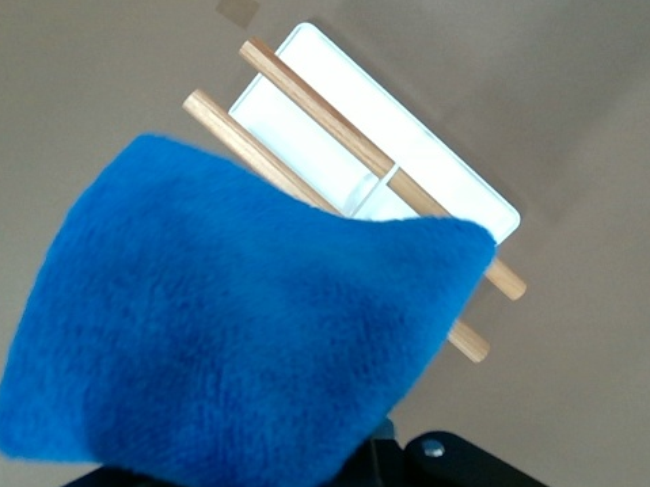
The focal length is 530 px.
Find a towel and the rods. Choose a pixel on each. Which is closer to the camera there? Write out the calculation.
Towel: at (242, 323), depth ≈ 9.7 cm
Rods: at (323, 113), depth ≈ 32.6 cm
Depths: 9.7 < 32.6
Closer to the camera: towel
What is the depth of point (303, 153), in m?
0.44
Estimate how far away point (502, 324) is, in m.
0.46
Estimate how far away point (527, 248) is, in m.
0.45
